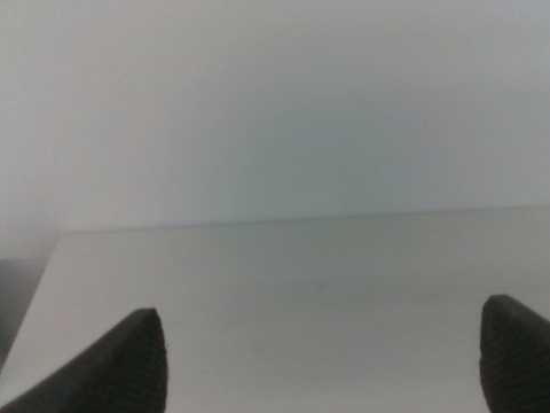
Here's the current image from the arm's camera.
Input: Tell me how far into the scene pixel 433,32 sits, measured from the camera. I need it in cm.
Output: 52.6
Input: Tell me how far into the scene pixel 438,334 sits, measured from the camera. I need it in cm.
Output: 48.1
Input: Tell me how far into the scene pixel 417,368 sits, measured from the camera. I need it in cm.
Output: 44.9
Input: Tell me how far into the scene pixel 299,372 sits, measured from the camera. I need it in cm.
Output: 45.4
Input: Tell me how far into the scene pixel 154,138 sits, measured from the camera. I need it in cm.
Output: 57.9
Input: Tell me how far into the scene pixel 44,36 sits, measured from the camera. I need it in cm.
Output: 53.3
